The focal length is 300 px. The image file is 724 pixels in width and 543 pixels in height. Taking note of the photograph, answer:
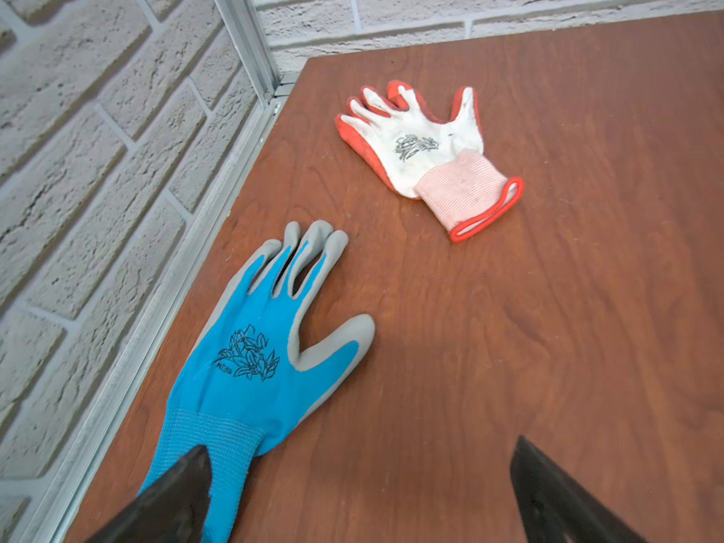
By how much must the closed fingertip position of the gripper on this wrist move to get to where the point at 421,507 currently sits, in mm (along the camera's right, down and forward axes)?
(33, 68, 71)

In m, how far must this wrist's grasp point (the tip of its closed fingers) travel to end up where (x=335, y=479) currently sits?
0.11

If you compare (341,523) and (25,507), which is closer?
(341,523)

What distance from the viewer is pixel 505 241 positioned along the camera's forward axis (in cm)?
23.9

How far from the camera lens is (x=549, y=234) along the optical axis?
0.23 meters

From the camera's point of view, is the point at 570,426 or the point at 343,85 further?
the point at 343,85

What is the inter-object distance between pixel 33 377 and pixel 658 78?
59.6 centimetres

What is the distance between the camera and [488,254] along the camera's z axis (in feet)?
0.77

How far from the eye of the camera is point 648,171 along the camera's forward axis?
0.807 ft

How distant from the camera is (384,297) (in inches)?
9.20

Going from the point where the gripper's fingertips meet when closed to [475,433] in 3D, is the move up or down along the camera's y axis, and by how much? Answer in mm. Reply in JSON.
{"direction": "down", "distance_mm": 36}

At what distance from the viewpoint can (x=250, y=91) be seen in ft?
1.48

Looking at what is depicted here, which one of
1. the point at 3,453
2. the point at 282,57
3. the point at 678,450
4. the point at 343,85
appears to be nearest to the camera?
the point at 678,450

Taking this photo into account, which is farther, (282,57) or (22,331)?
(282,57)

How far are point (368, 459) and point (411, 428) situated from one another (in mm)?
31

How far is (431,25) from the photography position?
0.41 meters

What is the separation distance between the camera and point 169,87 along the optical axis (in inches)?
13.19

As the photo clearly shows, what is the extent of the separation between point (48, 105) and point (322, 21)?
347 mm

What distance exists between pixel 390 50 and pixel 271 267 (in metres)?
0.36

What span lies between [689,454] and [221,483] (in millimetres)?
254

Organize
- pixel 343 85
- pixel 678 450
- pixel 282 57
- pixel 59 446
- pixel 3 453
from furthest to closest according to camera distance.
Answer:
1. pixel 282 57
2. pixel 343 85
3. pixel 59 446
4. pixel 3 453
5. pixel 678 450

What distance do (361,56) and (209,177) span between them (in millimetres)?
266

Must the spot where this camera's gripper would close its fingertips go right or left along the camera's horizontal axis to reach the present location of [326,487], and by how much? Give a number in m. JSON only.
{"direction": "left", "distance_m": 0.021}

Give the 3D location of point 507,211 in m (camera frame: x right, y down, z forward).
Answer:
(0.120, -0.046, 0.253)

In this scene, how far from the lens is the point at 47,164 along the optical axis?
23.8 centimetres

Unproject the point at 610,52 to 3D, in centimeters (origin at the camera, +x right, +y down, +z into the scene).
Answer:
(26.8, -22.0, 33.4)

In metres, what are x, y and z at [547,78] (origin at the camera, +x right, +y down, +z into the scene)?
(0.199, -0.193, 0.332)
